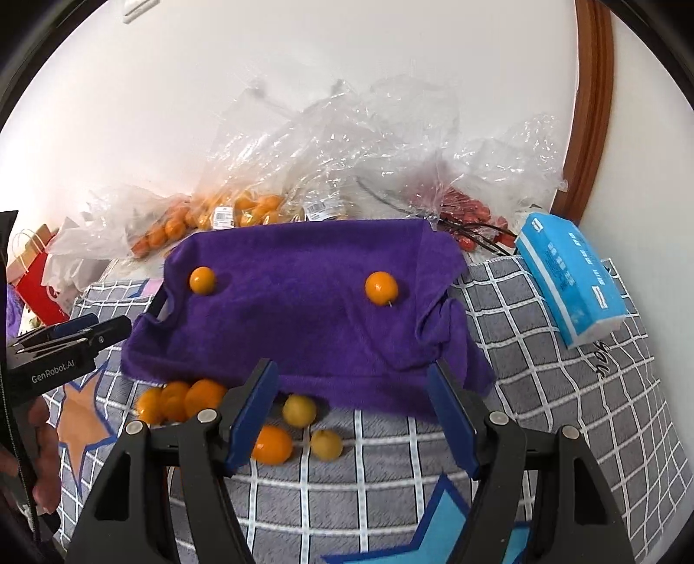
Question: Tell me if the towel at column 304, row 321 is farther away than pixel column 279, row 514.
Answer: Yes.

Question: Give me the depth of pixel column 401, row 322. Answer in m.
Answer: Roughly 0.253m.

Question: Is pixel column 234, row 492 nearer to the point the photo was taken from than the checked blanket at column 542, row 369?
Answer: Yes.

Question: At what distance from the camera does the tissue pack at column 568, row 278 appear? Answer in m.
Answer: Roughly 0.205m.

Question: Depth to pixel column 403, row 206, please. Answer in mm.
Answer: Roughly 327mm.

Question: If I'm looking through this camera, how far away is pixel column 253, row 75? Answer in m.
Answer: Roughly 0.291m.

